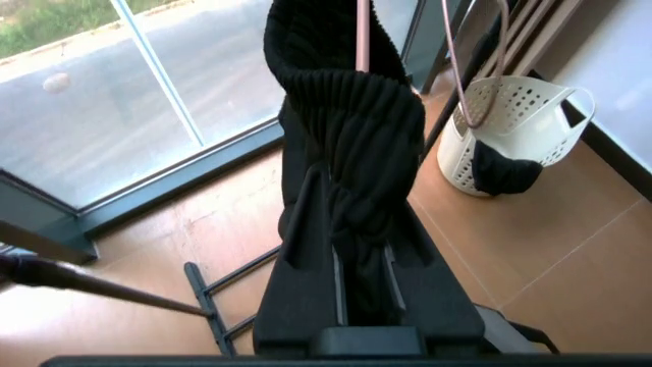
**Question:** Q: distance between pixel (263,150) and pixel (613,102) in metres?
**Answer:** 1.45 meters

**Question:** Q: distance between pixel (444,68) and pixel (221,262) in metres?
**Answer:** 1.41 meters

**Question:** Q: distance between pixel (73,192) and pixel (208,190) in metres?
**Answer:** 0.46 meters

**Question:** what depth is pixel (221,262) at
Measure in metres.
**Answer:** 1.22 meters

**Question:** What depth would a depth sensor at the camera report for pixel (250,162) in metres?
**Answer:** 1.38 meters

